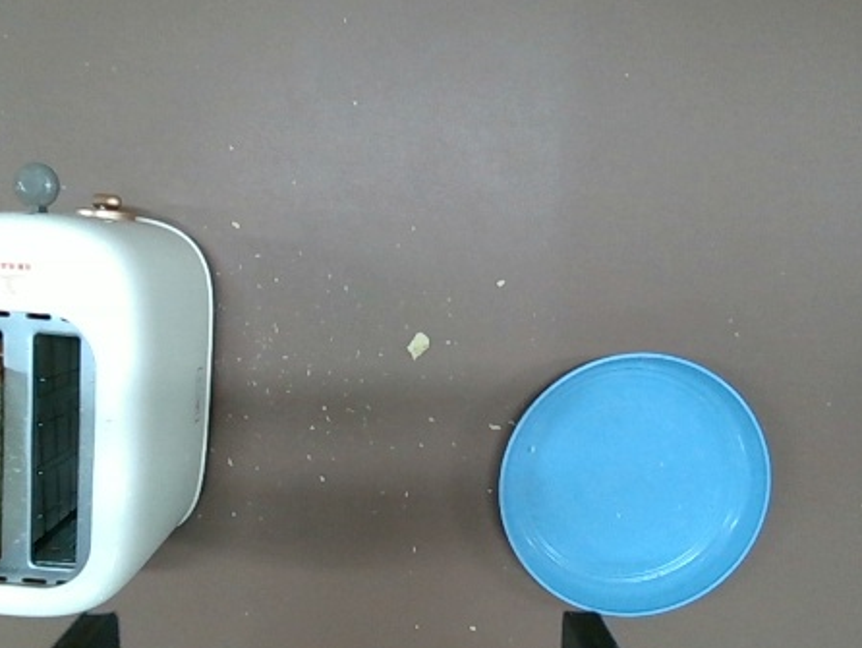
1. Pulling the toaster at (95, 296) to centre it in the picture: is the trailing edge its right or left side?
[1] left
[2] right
[1] left
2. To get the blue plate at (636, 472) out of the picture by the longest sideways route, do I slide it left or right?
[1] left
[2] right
[1] left
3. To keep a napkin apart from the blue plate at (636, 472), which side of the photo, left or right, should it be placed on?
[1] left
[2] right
[1] left
